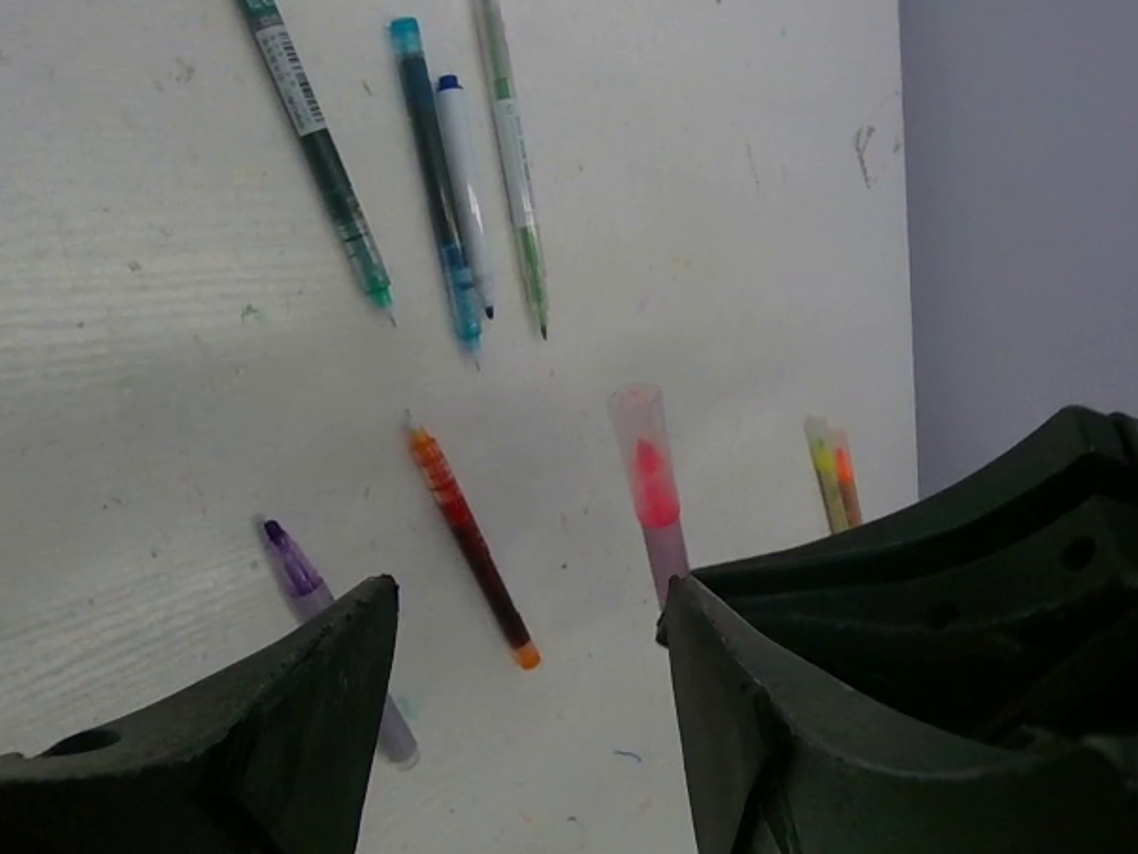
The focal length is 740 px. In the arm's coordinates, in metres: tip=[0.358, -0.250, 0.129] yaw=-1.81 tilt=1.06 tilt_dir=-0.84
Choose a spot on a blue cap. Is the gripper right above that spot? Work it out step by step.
Blue cap: at (406, 32)
Going straight down, the gripper lands at: (284, 526)
Error right in the picture ~ 0.041 m
Error up in the picture ~ 0.165 m
Picture right, in the arm's axes = (cos(yaw), sin(yaw)) = (cos(-1.81), sin(-1.81)) = (-0.237, -0.972)
Picture up, in the arm's axes = (-sin(yaw), cos(yaw)) = (0.972, -0.237)
Move = error right * picture right + error up * picture up = 0.041 * (-0.237, -0.972) + 0.165 * (0.972, -0.237) = (0.151, -0.079) m
Target = tip + move = (0.358, -0.250) + (0.151, -0.079) = (0.509, -0.329) m
Length of the move = sqrt(0.151**2 + (-0.079)**2) = 0.170 m
Lined up (within 0.02 m)? 0.170 >= 0.02, so no
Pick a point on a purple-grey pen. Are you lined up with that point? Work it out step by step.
Purple-grey pen: at (309, 592)
Going straight down, the gripper lands at: (284, 526)
Error right in the picture ~ 0.006 m
Error up in the picture ~ -0.021 m
Picture right, in the arm's axes = (cos(yaw), sin(yaw)) = (cos(-1.81), sin(-1.81)) = (-0.237, -0.972)
Picture up, in the arm's axes = (-sin(yaw), cos(yaw)) = (0.972, -0.237)
Move = error right * picture right + error up * picture up = 0.006 * (-0.237, -0.972) + (-0.021) * (0.972, -0.237) = (-0.022, -0.001) m
Target = tip + move = (0.358, -0.250) + (-0.022, -0.001) = (0.336, -0.251) m
Length of the move = sqrt((-0.022)**2 + (-0.001)**2) = 0.022 m
Lined up (within 0.02 m)? 0.022 >= 0.02, so no
